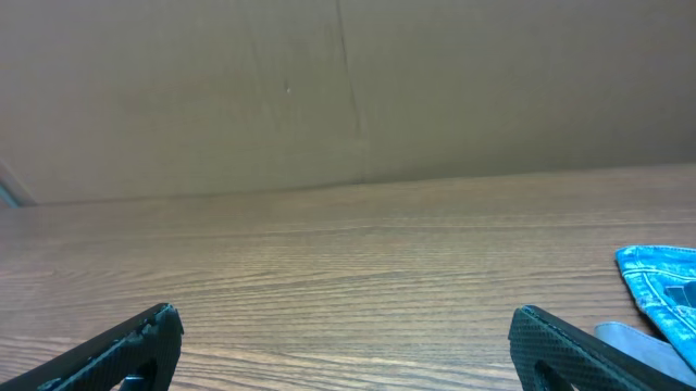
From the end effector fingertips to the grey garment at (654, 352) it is 26.2cm.
